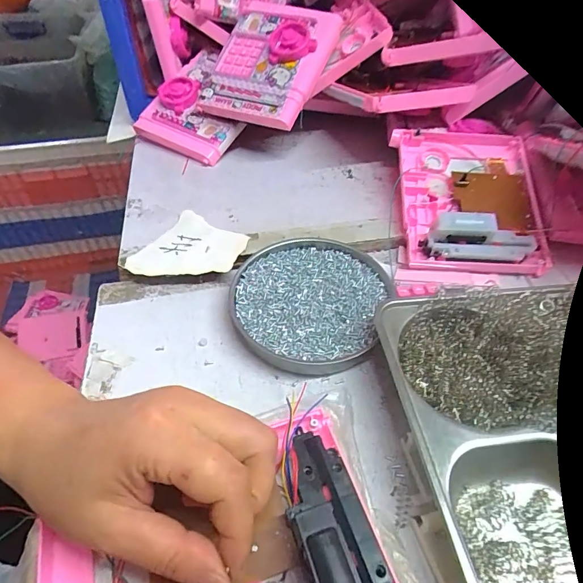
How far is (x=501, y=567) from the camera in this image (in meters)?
0.231

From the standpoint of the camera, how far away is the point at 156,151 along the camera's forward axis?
0.526 metres

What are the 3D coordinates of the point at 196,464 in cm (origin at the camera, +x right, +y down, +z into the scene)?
(-3.9, 7.2, 17.0)

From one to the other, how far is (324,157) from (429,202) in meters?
0.162

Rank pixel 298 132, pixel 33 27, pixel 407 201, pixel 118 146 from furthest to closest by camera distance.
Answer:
1. pixel 33 27
2. pixel 118 146
3. pixel 298 132
4. pixel 407 201

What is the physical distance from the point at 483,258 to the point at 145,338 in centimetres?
30.9

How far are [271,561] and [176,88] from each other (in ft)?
1.723

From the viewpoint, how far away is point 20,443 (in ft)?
0.632

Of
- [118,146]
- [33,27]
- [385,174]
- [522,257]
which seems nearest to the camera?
[522,257]

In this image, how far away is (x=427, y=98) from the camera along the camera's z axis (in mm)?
450

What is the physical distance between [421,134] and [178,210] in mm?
275

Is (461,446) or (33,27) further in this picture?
(33,27)

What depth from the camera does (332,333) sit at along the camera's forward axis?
33.7 cm

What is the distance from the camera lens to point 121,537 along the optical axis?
17.4cm

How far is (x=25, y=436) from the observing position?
19.4 cm

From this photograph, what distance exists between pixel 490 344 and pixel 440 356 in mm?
34

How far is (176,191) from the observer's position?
471 mm

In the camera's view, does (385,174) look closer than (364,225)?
No

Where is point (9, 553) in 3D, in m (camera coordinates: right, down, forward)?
(-0.208, 0.193, 0.304)

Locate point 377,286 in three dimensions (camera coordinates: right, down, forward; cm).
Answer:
(7.5, -0.4, 36.0)

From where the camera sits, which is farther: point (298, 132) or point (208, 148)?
point (298, 132)

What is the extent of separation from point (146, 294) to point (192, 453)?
0.235m

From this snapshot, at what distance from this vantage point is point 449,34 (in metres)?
0.461
